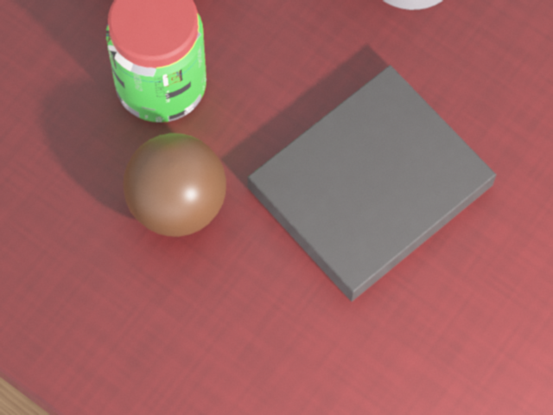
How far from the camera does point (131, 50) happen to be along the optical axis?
3.415ft

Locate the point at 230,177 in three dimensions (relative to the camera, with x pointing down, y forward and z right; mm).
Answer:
(-20, 1116, -31)

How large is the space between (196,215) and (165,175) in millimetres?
34

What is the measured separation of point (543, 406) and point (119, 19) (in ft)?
1.20

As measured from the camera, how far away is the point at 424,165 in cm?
109.8

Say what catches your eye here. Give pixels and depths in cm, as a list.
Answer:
- box (371,181): 109.3 cm
- ball (174,184): 104.4 cm

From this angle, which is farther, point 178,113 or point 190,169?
point 178,113

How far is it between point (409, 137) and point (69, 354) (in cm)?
26.5

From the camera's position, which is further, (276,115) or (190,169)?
(276,115)

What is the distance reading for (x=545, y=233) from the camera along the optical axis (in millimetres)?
1104

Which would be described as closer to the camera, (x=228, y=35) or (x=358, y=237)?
(x=358, y=237)

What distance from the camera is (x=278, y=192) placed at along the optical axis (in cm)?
109.0

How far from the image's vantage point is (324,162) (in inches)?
43.23

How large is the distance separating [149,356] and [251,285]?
8.2 centimetres

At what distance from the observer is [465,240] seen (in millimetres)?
1102

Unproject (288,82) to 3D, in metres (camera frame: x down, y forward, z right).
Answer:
(-0.086, 1.142, 0.008)

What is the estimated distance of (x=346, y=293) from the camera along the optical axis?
1082 mm

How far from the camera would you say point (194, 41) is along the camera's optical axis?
1055 mm
